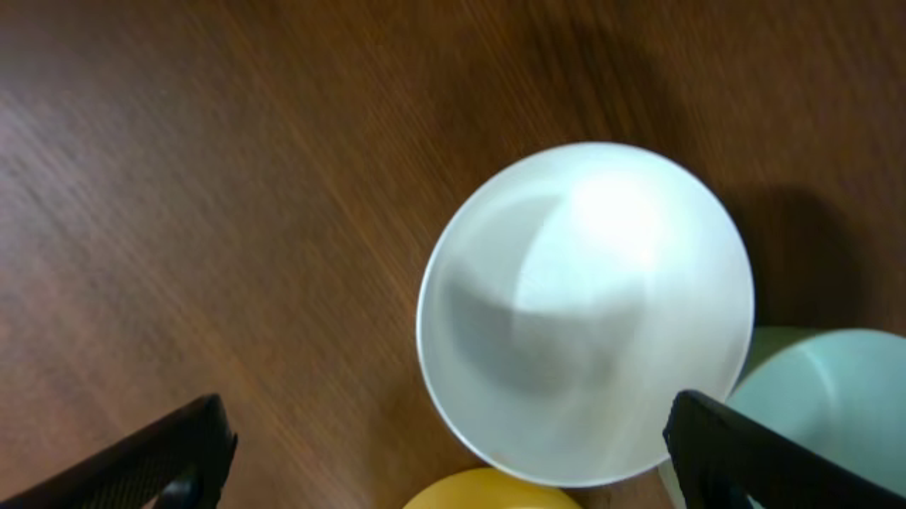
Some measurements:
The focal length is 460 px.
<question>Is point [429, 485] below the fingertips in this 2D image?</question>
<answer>Yes.</answer>
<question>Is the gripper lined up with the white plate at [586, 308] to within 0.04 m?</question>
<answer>no</answer>
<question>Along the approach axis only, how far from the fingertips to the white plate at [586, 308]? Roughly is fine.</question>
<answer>The white plate at [586, 308] is 0.10 m ahead.</answer>
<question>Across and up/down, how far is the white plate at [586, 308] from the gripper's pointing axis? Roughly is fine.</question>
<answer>The gripper should go 0.06 m to the right and 0.04 m down.</answer>
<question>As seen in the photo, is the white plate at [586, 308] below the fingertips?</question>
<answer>No.</answer>
